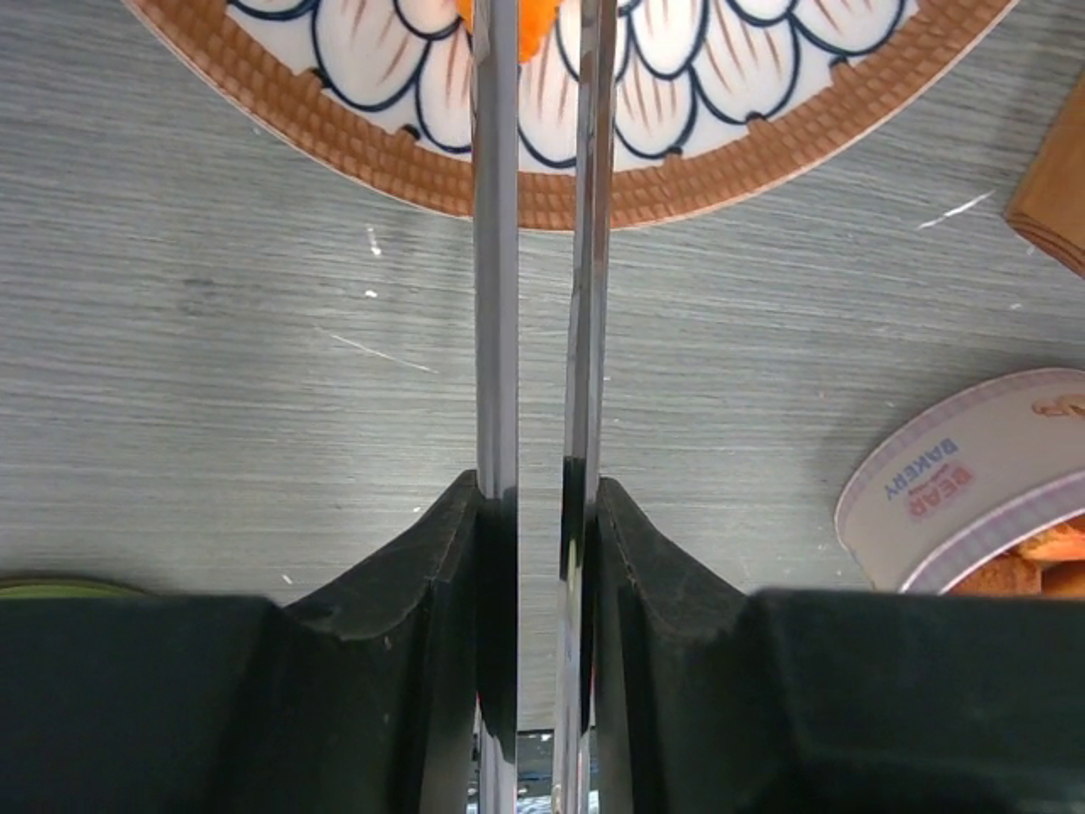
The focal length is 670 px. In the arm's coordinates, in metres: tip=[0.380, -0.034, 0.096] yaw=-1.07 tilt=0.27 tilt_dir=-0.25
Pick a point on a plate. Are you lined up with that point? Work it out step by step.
Plate: at (740, 92)
Spot straight below the gripper: (490, 302)
Gap right in the picture ≈ 0.059 m
Gap up in the picture ≈ 0.068 m
Picture right, in the arm's axes = (cos(yaw), sin(yaw)) = (cos(-1.07), sin(-1.07)) = (0.480, -0.877)
Picture up, in the arm's axes = (-sin(yaw), cos(yaw)) = (0.877, 0.480)
Move = gap right × picture right + gap up × picture up = 0.059 × (0.480, -0.877) + 0.068 × (0.877, 0.480) = (0.088, -0.019) m
Target = tip + move = (0.380, -0.034) + (0.088, -0.019) = (0.468, -0.053) m
Length of the move = √(0.088² + (-0.019)²) = 0.090 m
Lined up (within 0.02 m)? 0.090 ≥ 0.02, so no
